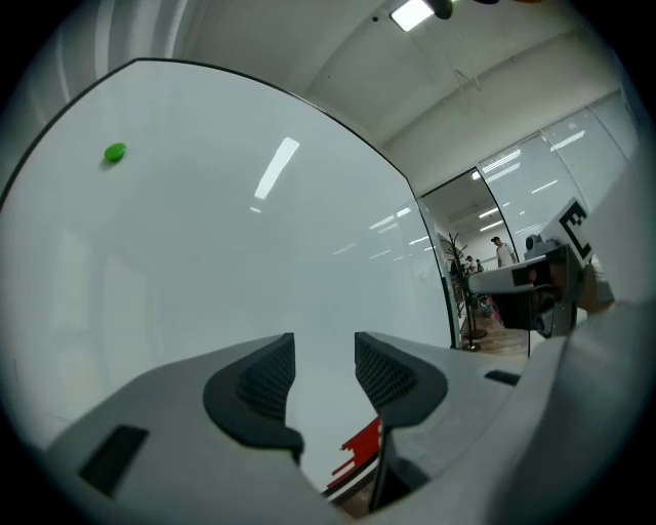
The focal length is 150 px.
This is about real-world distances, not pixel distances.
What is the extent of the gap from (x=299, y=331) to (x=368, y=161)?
1.764 feet

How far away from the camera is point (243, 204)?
0.167 metres

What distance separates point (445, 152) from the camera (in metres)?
1.604

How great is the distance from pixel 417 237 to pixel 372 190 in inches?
10.96

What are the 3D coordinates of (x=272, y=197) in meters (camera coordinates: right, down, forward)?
(-0.073, -0.084, 0.195)

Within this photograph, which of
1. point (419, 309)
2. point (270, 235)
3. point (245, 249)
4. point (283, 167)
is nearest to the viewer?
point (245, 249)

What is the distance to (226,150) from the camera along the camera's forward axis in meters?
0.167

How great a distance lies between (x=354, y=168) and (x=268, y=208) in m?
0.296

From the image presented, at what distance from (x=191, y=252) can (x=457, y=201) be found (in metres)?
3.276

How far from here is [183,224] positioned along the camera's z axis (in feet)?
0.398

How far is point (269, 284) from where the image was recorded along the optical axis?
6.38 inches

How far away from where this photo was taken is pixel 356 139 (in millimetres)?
473

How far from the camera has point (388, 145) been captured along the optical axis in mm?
2274

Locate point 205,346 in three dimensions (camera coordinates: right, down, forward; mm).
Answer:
(-108, 78, 107)

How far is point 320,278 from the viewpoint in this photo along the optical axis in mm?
206

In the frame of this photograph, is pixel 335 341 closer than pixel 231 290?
No

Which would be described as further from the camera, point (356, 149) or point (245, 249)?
point (356, 149)
